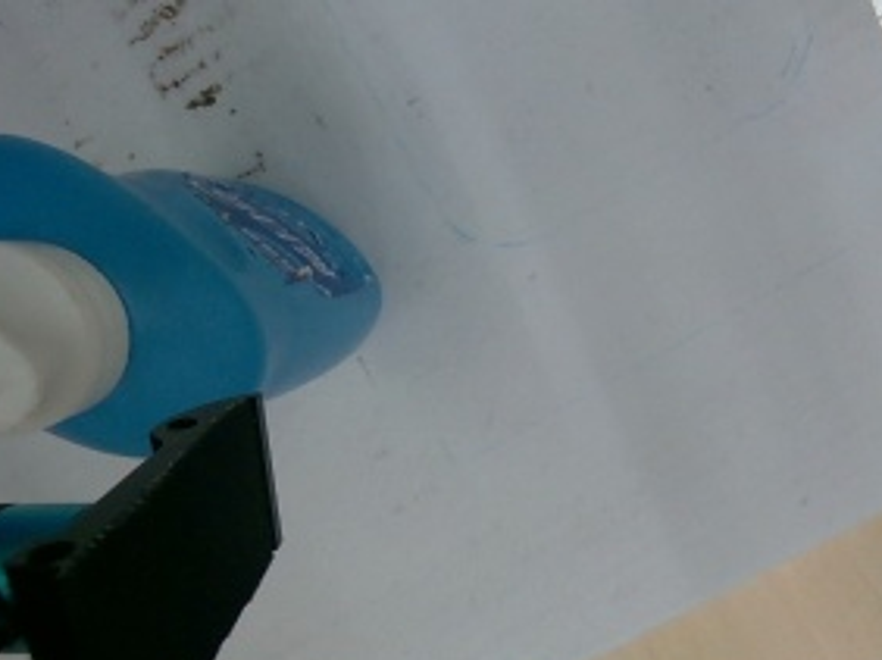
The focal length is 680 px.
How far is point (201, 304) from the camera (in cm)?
13.6
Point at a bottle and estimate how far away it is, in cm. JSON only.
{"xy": [111, 301], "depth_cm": 12.0}
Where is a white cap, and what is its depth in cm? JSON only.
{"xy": [4, 320], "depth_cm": 10.1}
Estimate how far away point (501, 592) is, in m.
0.33
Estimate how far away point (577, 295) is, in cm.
30.4
